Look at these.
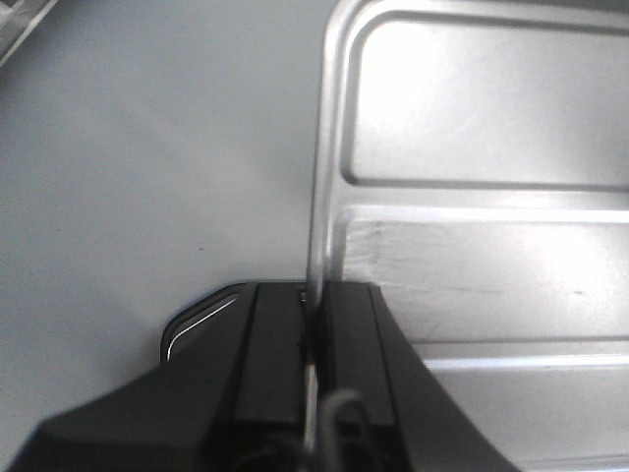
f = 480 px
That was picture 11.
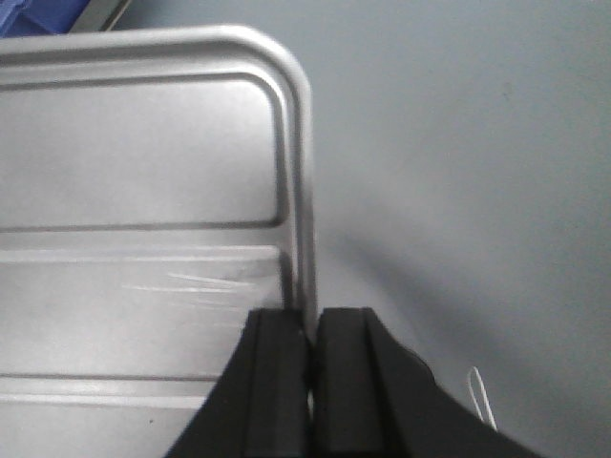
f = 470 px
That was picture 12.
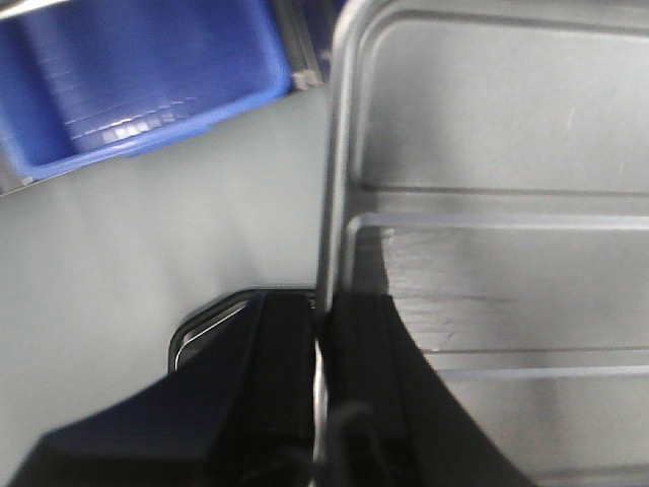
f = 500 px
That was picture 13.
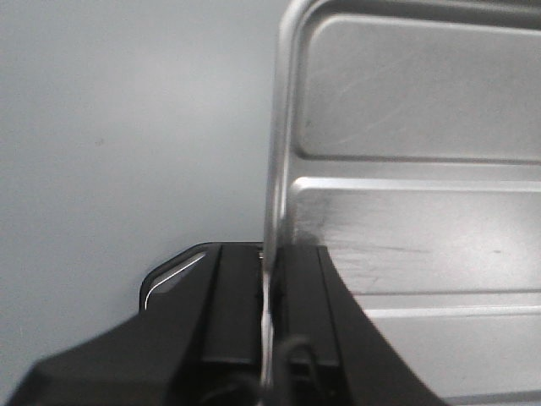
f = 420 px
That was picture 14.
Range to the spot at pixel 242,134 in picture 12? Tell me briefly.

Somewhere near 11.1cm.

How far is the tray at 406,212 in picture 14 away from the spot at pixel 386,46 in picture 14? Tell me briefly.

About 5.2cm apart.

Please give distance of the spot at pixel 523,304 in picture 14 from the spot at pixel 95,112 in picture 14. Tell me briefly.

Roughly 95.4cm.

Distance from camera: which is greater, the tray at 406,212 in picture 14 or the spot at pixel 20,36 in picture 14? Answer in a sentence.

The spot at pixel 20,36 in picture 14 lies farther out.

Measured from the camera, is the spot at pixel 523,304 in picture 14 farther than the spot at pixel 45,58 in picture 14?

No

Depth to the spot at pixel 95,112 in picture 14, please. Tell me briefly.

About 95.5cm from the camera.

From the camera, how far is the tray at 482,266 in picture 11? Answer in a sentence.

It's about 13.3cm away.

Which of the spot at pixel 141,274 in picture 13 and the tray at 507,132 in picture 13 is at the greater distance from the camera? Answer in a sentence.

The spot at pixel 141,274 in picture 13 lies farther out.

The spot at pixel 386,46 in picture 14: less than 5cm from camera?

No

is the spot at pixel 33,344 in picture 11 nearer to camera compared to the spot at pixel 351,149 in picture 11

No

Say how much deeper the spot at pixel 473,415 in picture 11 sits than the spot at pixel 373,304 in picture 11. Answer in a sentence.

Depth difference is 3.3cm.

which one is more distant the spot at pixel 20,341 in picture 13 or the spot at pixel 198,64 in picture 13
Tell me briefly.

Farther: the spot at pixel 20,341 in picture 13

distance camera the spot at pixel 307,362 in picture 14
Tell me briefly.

Approximately 7.3cm.

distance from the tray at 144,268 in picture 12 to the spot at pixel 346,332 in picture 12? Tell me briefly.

~6.4cm

